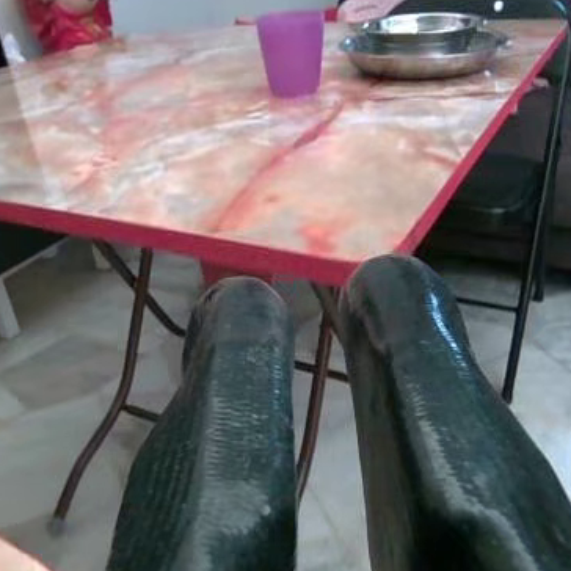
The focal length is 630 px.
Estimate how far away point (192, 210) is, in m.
0.46
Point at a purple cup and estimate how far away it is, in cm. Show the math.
Location: (290, 35)
Edge pixels: (290, 11), (290, 96)
Apparent size = 96 - 11 = 85 px
True size ≈ 8.9 cm
Distance = focal length × true size / apparent size = 630 × 8.9 / 85 = 66.0 cm
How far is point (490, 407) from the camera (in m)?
0.07
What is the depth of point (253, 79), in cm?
80.6
